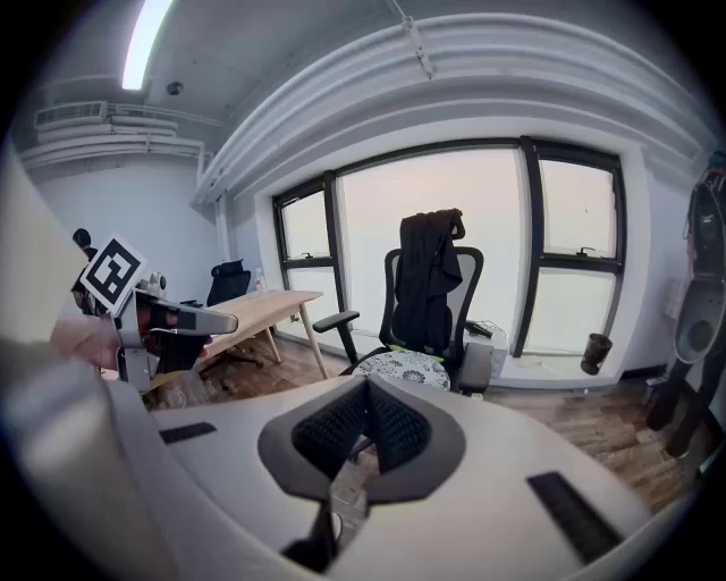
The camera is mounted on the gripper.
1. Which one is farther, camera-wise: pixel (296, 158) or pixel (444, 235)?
pixel (296, 158)
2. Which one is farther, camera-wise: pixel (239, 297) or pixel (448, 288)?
pixel (239, 297)
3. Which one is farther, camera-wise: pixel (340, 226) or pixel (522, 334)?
pixel (340, 226)
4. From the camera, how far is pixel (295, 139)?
104.8 cm
